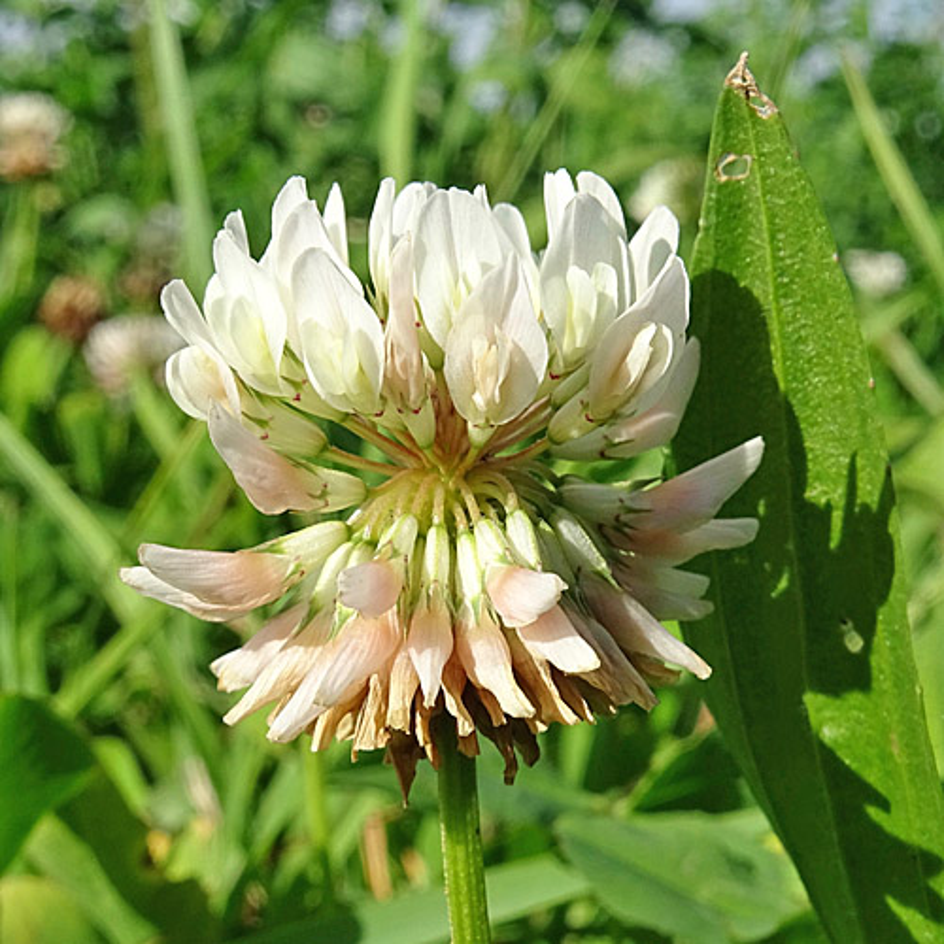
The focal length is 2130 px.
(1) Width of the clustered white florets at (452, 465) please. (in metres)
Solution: roughly 0.023 metres
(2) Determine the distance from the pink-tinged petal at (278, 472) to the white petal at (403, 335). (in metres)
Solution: Around 0.007 metres, point to point.
